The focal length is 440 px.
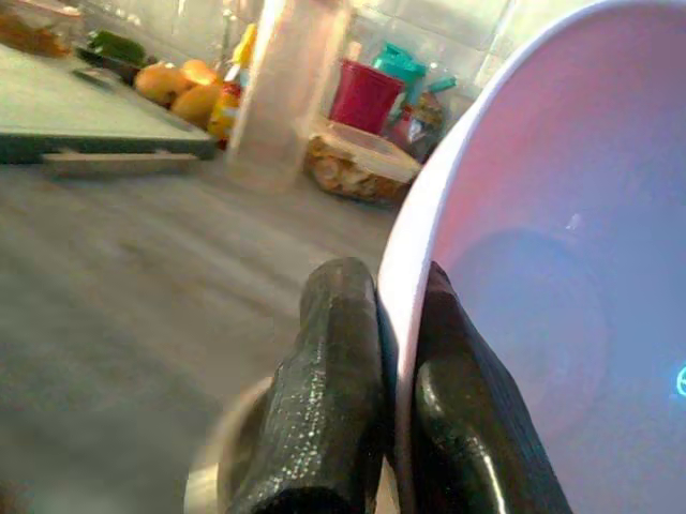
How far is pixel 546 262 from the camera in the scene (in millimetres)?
135

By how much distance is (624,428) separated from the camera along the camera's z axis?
0.478 ft

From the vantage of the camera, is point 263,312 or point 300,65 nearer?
point 263,312

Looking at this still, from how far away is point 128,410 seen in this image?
17.5 cm

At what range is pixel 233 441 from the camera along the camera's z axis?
6.42 inches

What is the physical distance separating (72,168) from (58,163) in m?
0.011

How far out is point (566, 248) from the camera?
0.138m

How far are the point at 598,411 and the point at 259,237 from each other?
0.274m

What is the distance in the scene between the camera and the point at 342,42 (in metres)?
0.414

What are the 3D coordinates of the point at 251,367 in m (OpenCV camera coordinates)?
(-0.045, 0.059, 0.222)

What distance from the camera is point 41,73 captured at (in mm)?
478

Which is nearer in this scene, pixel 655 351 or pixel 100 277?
pixel 655 351

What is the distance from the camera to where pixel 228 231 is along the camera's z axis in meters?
0.348

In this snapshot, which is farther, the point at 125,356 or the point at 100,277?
the point at 100,277

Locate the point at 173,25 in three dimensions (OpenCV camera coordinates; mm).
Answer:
(-348, -476, 899)

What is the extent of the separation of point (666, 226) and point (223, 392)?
18.7 cm

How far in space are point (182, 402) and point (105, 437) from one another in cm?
3.3

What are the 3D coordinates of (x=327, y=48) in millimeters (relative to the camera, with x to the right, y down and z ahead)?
(-11, -194, 408)

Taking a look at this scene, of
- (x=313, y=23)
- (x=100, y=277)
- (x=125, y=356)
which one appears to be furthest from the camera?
(x=313, y=23)

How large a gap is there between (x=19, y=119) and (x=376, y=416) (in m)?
0.405

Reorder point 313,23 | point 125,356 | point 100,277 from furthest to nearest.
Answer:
point 313,23 > point 100,277 > point 125,356

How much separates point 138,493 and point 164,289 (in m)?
0.124

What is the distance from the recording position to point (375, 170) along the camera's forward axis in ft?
1.630
